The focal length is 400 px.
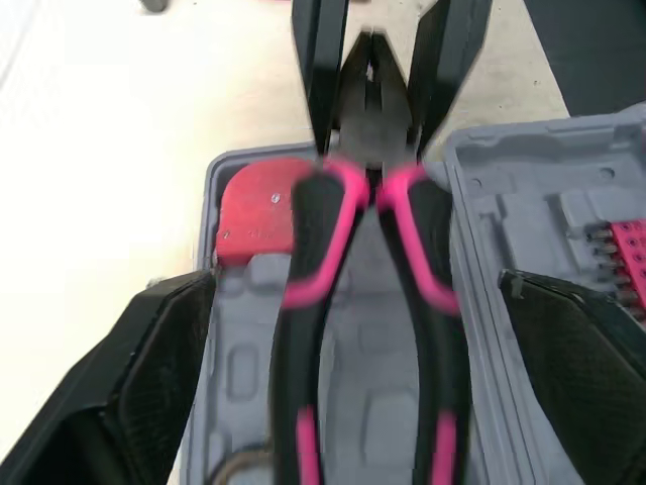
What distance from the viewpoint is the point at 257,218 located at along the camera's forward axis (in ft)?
0.651

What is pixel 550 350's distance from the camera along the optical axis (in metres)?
0.078

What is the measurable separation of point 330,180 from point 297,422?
0.206 ft

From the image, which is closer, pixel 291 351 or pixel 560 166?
pixel 291 351

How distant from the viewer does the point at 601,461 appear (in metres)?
0.064

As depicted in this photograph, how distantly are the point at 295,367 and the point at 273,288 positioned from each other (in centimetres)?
9.9

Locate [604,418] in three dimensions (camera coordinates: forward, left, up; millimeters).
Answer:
(64, -45, -28)

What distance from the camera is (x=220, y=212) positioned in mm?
207

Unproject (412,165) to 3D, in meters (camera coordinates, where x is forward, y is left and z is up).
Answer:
(0.119, -0.026, 0.024)

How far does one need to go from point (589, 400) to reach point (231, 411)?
144 mm

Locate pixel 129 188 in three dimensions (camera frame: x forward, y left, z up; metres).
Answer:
(0.243, 0.121, 0.035)

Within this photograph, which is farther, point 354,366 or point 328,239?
point 354,366

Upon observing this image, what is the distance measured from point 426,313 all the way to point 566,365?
0.033m

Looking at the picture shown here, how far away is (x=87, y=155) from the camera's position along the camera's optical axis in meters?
0.258

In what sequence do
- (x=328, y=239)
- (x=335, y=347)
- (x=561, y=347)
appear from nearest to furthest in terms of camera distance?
1. (x=561, y=347)
2. (x=328, y=239)
3. (x=335, y=347)

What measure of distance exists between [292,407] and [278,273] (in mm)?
102

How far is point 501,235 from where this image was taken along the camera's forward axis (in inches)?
7.53

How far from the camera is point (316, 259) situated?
4.08 inches

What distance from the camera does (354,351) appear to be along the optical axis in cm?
18.3

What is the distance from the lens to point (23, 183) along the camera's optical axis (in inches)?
9.94

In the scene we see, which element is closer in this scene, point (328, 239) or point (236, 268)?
point (328, 239)

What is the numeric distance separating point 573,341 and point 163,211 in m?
0.218

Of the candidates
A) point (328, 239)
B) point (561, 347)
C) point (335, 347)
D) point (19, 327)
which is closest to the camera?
point (561, 347)
